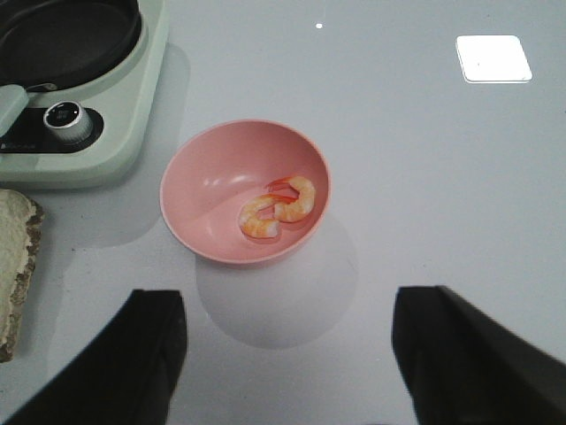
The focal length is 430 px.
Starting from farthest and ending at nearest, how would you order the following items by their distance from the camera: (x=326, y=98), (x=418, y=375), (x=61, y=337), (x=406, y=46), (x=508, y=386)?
(x=406, y=46), (x=326, y=98), (x=61, y=337), (x=418, y=375), (x=508, y=386)

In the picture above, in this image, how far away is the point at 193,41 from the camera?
519mm

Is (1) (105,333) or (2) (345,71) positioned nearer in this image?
(1) (105,333)

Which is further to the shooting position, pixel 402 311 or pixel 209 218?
pixel 209 218

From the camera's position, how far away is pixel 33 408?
0.071 meters

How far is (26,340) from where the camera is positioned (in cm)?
34.3

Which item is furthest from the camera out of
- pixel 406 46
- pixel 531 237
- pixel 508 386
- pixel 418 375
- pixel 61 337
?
pixel 406 46

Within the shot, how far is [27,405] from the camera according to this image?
71mm

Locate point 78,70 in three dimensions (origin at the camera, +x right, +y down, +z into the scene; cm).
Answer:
(-17.9, -11.7, 39.0)

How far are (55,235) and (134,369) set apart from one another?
0.355 meters

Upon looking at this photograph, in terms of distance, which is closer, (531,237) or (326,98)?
(531,237)

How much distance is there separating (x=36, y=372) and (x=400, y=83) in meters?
0.427

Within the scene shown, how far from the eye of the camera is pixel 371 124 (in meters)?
0.442

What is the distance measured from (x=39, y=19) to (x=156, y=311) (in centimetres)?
47.4

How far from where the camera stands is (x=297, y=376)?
320mm

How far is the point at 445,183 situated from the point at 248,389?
0.247 m

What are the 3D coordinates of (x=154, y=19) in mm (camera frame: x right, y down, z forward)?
(-129, -188, 450)

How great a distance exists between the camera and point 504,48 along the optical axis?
0.493m

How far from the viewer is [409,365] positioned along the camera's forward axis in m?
0.101

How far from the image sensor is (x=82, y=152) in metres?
0.361

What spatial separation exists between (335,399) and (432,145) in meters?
0.250

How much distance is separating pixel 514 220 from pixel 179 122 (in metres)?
0.330

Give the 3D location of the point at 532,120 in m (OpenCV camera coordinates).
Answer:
(0.251, -0.081, 0.436)
